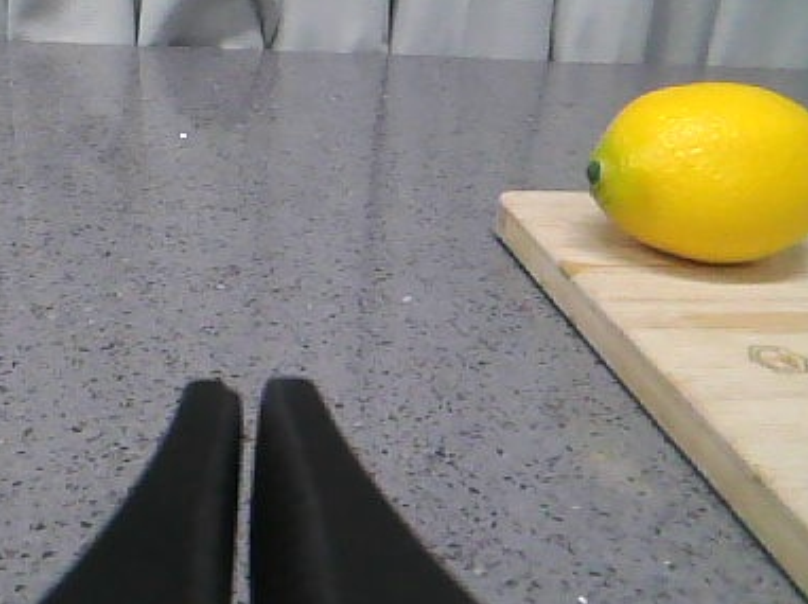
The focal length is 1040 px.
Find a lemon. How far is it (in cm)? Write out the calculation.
Location: (717, 170)
Edges: (713, 83), (713, 263)
Size in the image = 263 - 83 = 180 px
Actual size: about 6.2 cm
Depth = focal length * actual size / size in the image = 1040 * 6.2 / 180 = 35.8 cm
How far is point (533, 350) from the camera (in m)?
0.343
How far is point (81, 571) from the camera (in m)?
0.076
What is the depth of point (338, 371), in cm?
32.3
